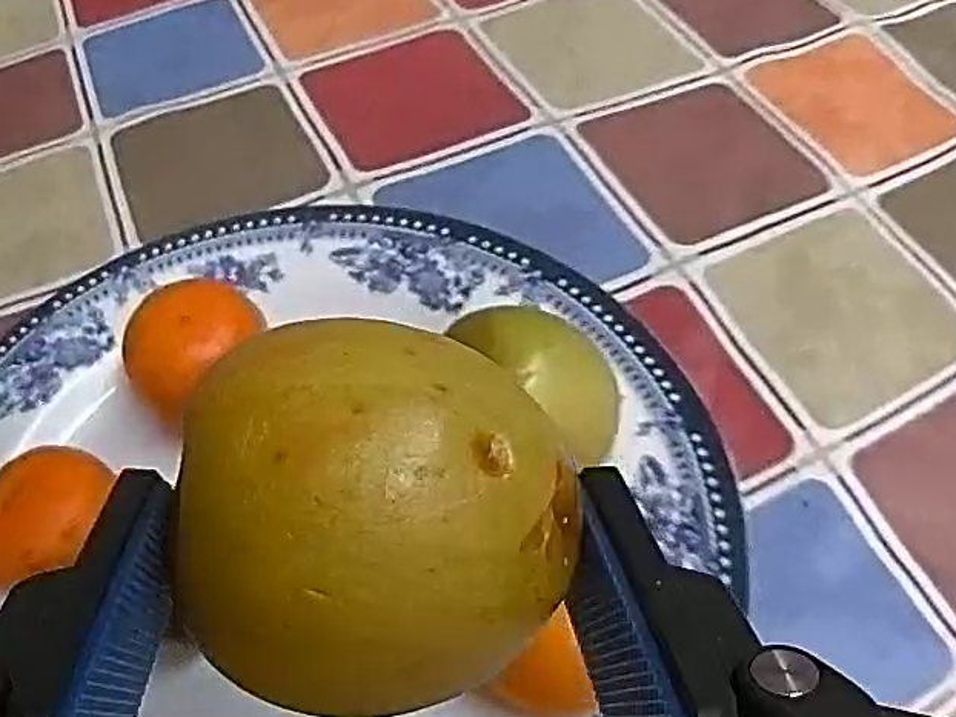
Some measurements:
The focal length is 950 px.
Q: Left or right: which way does the large green-yellow fruit located at [374, 497] travel to reach the green fruit located at [537, 345] in this shot?
A: right
Q: Is the large green-yellow fruit located at [374, 497] under 2 centimetres across?
A: nope
Q: With respect to the camera, is the green fruit located at [537, 345] moved farther or closer when it's brought to the large green-yellow fruit located at [374, 497]?
A: closer
